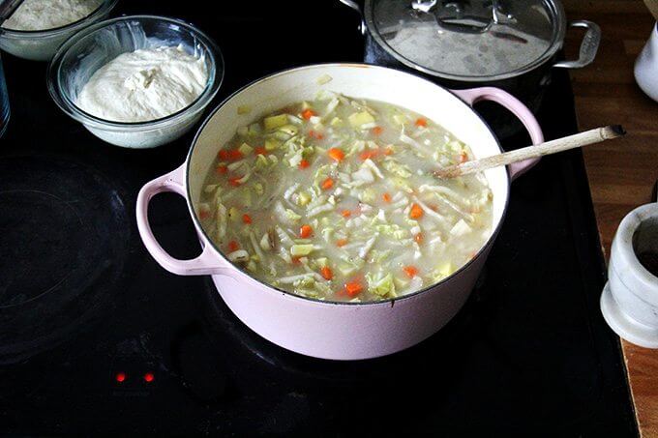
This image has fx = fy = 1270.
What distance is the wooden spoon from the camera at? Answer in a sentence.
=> I'd estimate 1.11 m.
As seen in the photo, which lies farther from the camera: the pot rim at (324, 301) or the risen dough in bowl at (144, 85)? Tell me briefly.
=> The risen dough in bowl.
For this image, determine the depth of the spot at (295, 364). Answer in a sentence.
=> The camera is 1.17 m from the spot at (295, 364).
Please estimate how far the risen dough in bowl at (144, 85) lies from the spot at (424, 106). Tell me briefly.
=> Straight line: 0.28 m.
